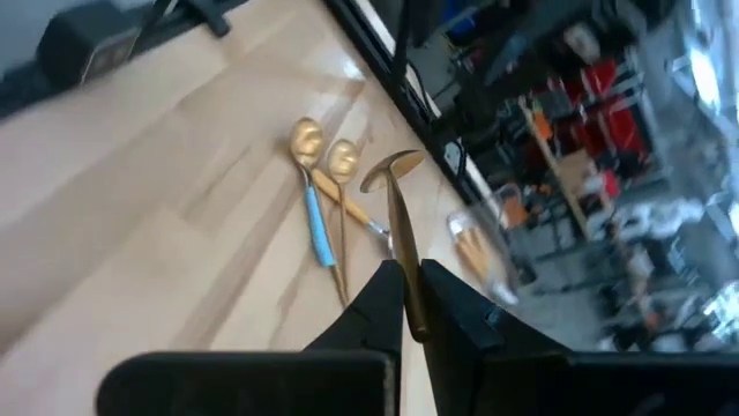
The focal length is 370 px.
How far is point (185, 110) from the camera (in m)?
0.318
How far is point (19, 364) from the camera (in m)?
0.187
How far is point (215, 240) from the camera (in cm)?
29.9
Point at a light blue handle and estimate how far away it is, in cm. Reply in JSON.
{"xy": [321, 247], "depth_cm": 38.4}
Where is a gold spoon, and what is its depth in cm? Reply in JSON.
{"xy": [342, 151], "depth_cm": 43.6}
